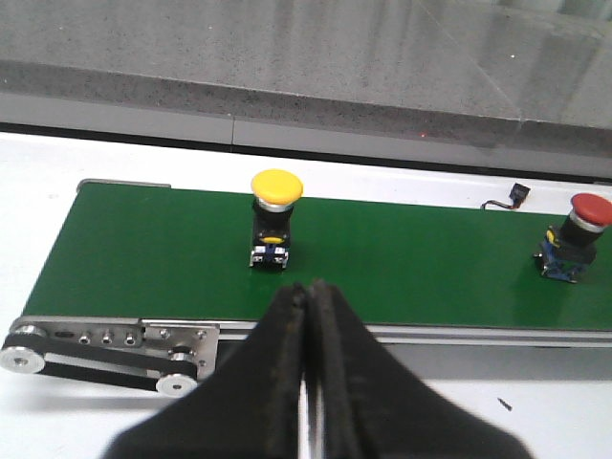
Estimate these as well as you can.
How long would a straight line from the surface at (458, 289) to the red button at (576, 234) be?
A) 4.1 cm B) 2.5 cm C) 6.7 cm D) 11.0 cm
D
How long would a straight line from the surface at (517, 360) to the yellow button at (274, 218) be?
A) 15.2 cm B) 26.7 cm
B
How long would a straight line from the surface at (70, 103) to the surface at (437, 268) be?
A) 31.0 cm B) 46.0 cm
B
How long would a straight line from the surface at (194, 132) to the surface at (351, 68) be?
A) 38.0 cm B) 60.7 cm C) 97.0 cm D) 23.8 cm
D
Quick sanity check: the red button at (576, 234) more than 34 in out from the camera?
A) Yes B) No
B
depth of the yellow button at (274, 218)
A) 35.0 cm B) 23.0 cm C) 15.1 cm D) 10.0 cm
A
